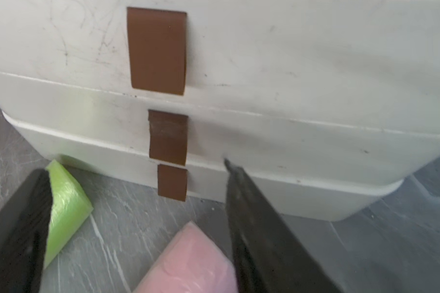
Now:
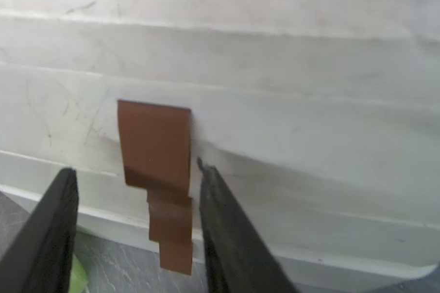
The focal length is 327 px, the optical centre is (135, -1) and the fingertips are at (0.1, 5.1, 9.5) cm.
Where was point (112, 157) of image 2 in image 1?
[119, 73]
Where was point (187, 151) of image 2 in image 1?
[183, 57]
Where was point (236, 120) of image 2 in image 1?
[224, 23]
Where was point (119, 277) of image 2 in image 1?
[120, 207]
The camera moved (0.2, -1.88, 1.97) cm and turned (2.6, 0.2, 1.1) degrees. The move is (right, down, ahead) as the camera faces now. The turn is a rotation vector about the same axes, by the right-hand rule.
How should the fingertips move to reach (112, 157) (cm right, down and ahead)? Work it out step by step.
Match in image 1: (119, 73)
Lens distortion: small
Without the rotation = (119, 73) rotated by (-2.6, -0.2, -1.1) degrees = (119, 89)
Parallax in y = 89 - 157 = -68 px
Pixels from centre = 89 - (-1) = 90 px
Depth = (focal length * move down - pixels from centre * move ahead) / parallax = (327 * (-1.88) - 90 * 1.97) / (-68) = (-614.76 - 177.3) / (-68) = -792.06 / (-68) = 11.6 cm
Right of the camera ~ -0.8 cm
Down from the camera ~ 5.2 cm
From the fingertips = (right, down, depth) - fingertips = (-0.8, 5.2, 11.6) - (0.1, 5.1, 9.5) = (-0.9, 0.1, 2.1) cm
If I closed now, would that point be between the fingertips? no
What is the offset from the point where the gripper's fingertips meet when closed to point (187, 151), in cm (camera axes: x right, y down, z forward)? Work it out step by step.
Match in image 1: (183, 57)
Lens distortion: small
Without the rotation = (183, 57) rotated by (-2.6, -0.2, -1.1) degrees = (184, 71)
Parallax in y = 71 - 151 = -80 px
Pixels from centre = 71 - (-1) = 72 px
Depth = (focal length * move down - pixels from centre * move ahead) / parallax = (327 * (-1.88) - 72 * 1.97) / (-80) = (-614.76 - 141.84) / (-80) = -756.6 / (-80) = 9.5 cm
Right of the camera ~ 1.5 cm
Down from the camera ~ 4.1 cm
From the fingertips = (right, down, depth) - fingertips = (1.5, 4.1, 9.5) - (0.1, 5.1, 9.5) = (1.4, -1.0, 0.0) cm
If I closed now, would that point be between the fingertips? yes
